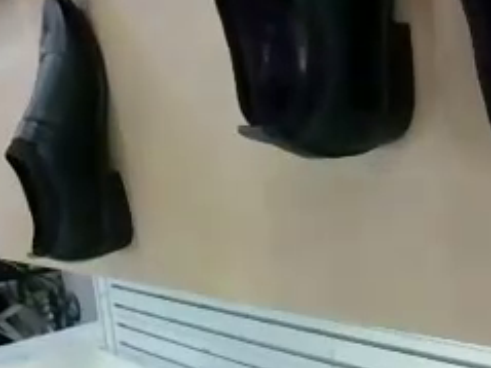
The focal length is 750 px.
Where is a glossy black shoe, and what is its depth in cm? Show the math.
Position in the image: (58, 153)
Edges: (42, 36), (82, 260)
Size in pixels = sqrt((82 - 42)^2 + (260 - 36)^2) = 228 px
True size ≈ 23.1 cm
Depth = focal length * true size / size in pixels = 750 * 23.1 / 228 = 76.0 cm
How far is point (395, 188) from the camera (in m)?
0.460
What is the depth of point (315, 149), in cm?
41.4
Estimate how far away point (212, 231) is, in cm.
63.3
